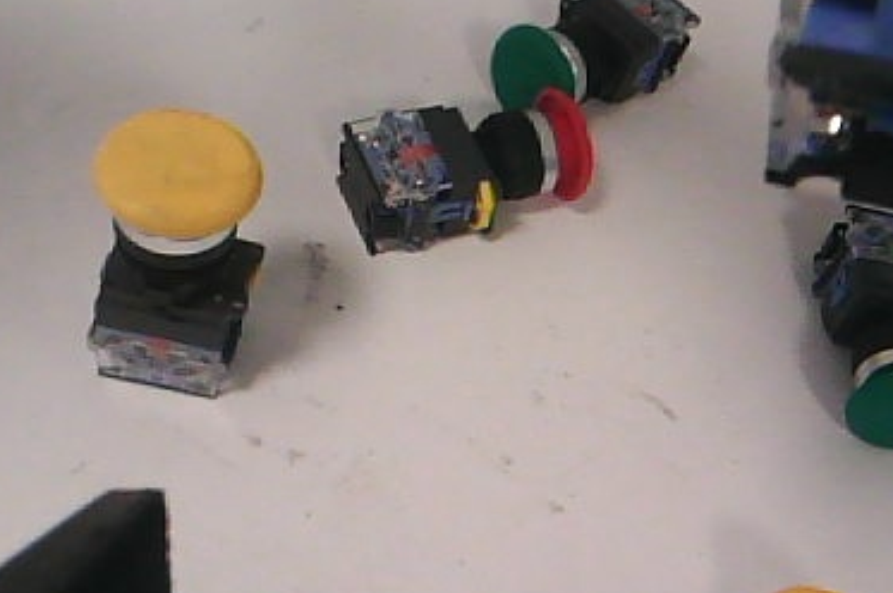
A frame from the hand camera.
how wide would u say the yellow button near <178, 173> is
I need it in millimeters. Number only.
37
